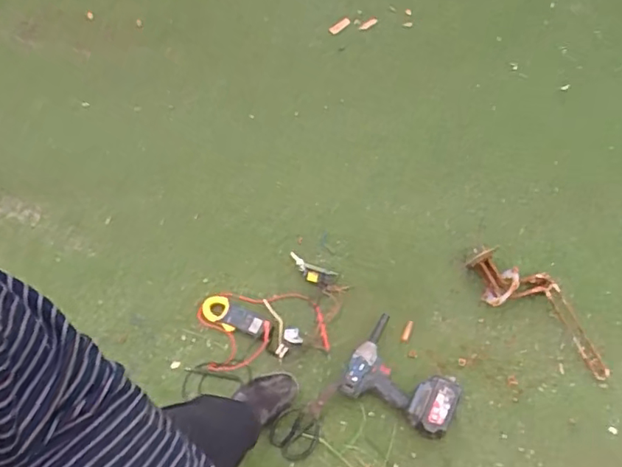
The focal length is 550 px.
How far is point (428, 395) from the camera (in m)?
1.250
